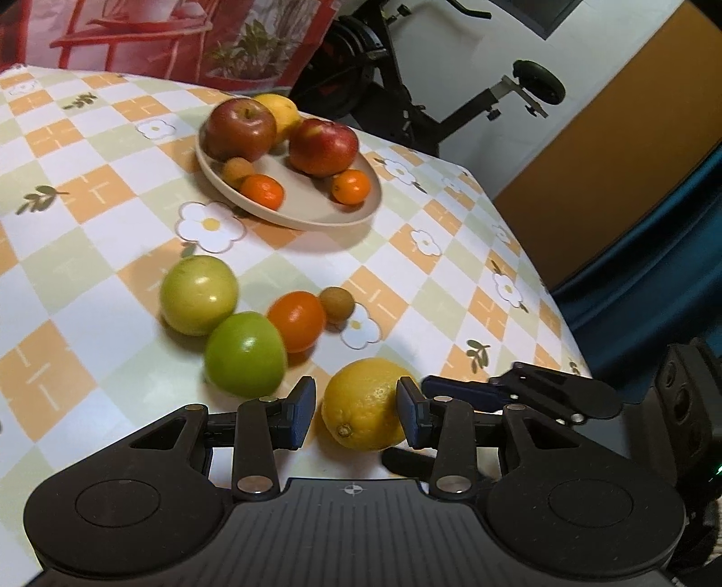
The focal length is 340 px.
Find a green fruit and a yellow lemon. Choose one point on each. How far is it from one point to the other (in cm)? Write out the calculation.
Green fruit: pixel (247, 359), depth ≈ 15.9 cm
Yellow lemon: pixel (359, 416), depth ≈ 15.1 cm
Gap across the image ≈ 6.1 cm
Depth gap = 15.9 - 15.1 = 0.8 cm
Straight-line distance = √(gap across the image² + depth gap²) = √(6.1² + 0.8²) = 6.2 cm
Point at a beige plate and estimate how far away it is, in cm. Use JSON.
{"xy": [307, 208], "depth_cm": 29.9}
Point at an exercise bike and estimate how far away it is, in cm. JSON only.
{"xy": [337, 86], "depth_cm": 114.5}
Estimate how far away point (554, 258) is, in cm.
82.8
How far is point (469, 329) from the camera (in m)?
0.33
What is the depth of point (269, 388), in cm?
16.8
